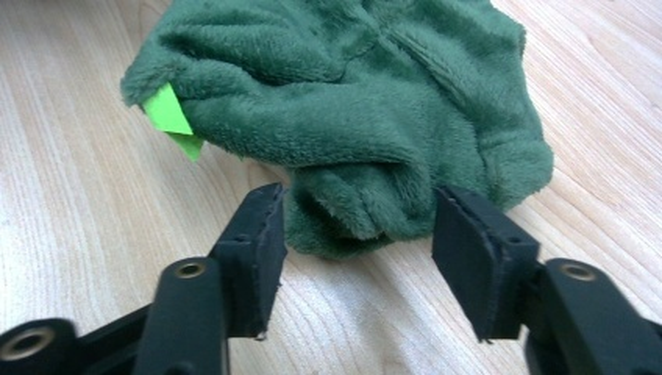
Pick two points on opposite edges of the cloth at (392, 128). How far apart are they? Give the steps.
Real size ≈ 12.8 cm
Opposite edges: (192, 128), (540, 128)
Size in the image = 540 − 192 = 348 px
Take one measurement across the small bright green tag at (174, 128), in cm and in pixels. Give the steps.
Real size ≈ 2.3 cm
Opposite edges: (154, 93), (193, 159)
Size in the image = √((193 − 154)² + (159 − 93)²) = 77 px
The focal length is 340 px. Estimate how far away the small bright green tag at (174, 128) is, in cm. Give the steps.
Depth = focal length × real size ÷ size in the image = 340 × 2.3 ÷ 77 = 10.2 cm
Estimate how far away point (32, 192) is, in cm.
14.0
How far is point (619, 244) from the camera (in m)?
0.154
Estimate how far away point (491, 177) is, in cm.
12.0
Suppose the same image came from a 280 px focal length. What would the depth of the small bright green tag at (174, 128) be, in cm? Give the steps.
Depth = focal length × real size ÷ size in the image = 280 × 2.3 ÷ 77 = 8.4 cm
